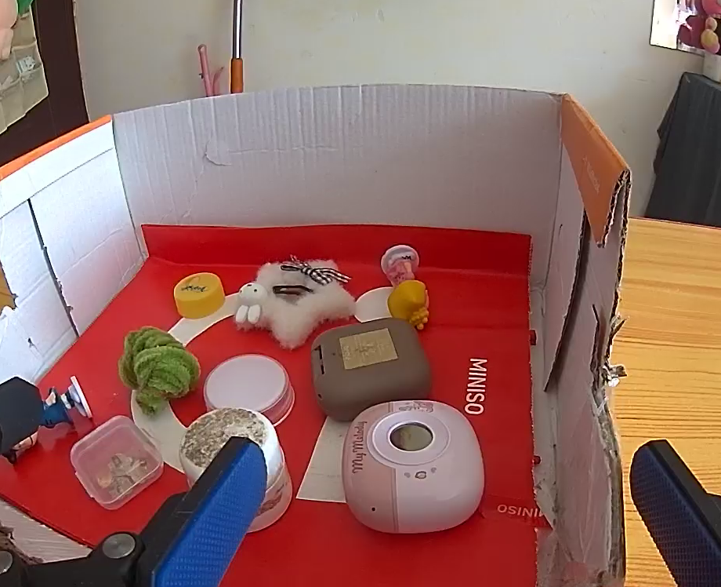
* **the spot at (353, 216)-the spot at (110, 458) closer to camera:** The spot at (110, 458).
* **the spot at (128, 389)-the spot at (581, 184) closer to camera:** The spot at (581, 184).
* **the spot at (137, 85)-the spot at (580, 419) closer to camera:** The spot at (580, 419).
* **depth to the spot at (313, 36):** 1.145 metres.
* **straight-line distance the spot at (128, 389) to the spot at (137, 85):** 1.472 metres.
